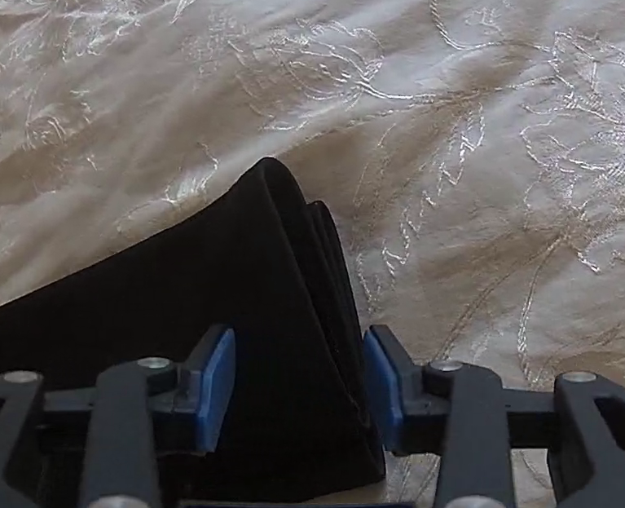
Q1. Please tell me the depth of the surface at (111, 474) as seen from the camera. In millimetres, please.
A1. About 64 mm

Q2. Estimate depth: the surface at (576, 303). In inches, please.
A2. About 7 in

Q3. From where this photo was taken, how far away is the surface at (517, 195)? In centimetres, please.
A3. About 18 cm

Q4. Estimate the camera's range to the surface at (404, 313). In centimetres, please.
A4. About 18 cm

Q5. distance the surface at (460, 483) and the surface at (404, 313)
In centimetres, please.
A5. About 12 cm

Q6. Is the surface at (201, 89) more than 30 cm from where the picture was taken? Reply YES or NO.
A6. NO

